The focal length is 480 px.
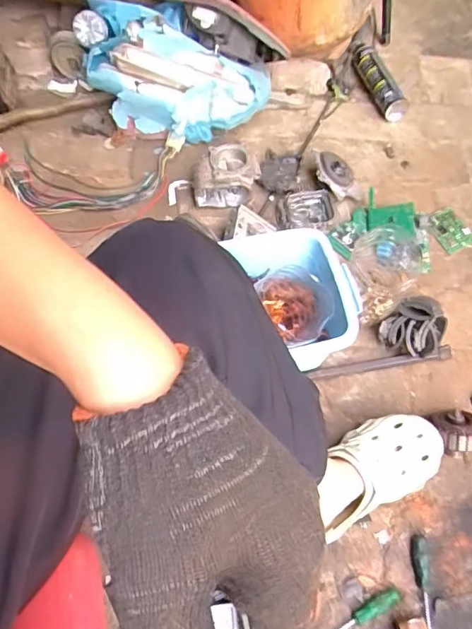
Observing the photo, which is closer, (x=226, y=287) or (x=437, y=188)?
(x=226, y=287)

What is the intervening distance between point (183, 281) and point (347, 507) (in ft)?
1.390

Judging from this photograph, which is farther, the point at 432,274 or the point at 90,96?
the point at 90,96

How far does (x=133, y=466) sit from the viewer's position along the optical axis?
0.150m

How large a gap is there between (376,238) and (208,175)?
0.337 meters

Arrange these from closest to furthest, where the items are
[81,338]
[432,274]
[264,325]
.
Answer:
[81,338] → [264,325] → [432,274]

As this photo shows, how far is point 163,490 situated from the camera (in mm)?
150

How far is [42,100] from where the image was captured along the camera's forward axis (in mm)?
1014

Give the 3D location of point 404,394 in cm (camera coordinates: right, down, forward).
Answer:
(26.8, 12.6, 75.9)

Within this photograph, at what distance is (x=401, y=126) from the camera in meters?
0.972

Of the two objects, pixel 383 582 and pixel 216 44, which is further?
pixel 216 44

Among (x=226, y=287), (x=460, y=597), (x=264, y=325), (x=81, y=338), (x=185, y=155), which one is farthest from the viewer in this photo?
(x=185, y=155)

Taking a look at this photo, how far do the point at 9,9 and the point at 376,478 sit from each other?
1.315m

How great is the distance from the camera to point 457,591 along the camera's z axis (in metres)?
0.642

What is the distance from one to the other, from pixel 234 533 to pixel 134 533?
0.031 meters

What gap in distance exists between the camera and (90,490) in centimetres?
15.7

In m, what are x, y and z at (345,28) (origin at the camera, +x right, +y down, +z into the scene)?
(0.220, -0.576, 0.965)

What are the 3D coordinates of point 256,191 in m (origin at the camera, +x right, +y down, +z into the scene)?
(0.039, -0.235, 0.916)

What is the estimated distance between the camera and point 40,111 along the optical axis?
992 millimetres

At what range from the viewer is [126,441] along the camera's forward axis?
15.1 cm

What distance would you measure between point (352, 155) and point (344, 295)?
15.60 inches

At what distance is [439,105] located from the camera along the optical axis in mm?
1009

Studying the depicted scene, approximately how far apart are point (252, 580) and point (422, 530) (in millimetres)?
623
